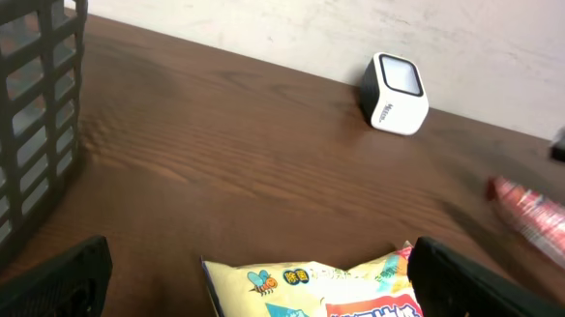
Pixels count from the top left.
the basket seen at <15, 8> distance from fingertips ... 0.135 meters
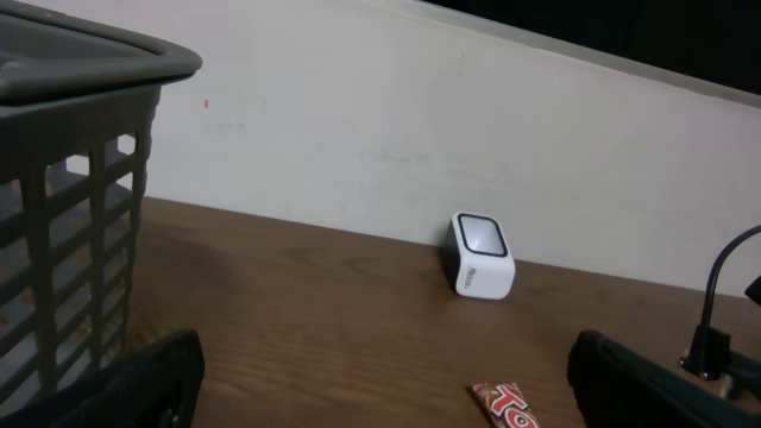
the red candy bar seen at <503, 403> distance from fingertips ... 0.338 meters
